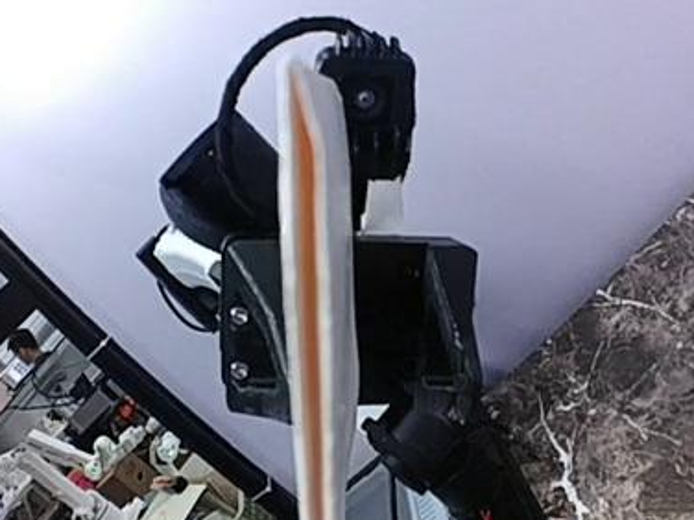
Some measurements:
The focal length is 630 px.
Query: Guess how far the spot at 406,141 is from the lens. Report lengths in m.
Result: 0.237
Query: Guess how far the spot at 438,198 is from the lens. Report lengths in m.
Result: 0.718
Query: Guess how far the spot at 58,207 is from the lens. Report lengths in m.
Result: 0.693
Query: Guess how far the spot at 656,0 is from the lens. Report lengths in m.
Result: 0.686
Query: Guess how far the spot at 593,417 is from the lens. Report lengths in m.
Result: 0.557
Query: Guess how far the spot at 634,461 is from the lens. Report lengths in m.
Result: 0.475
